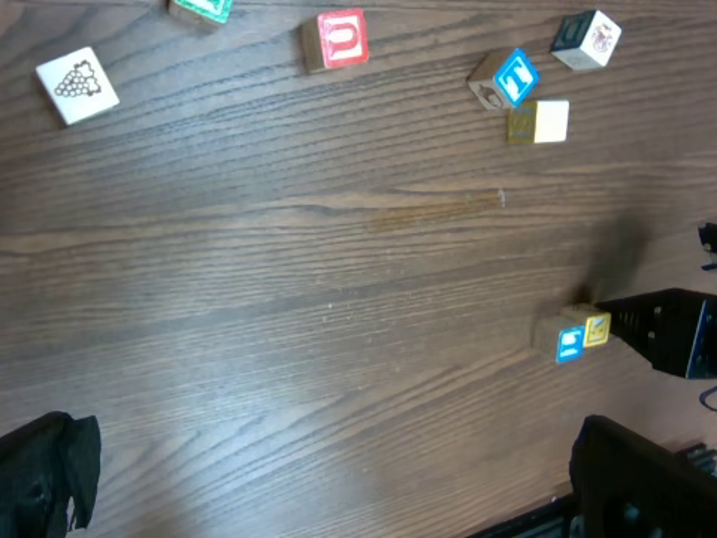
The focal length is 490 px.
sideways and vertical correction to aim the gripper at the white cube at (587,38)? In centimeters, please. 20.0 cm right and 7.0 cm up
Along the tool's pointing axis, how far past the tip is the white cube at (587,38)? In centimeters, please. ~32.1 cm
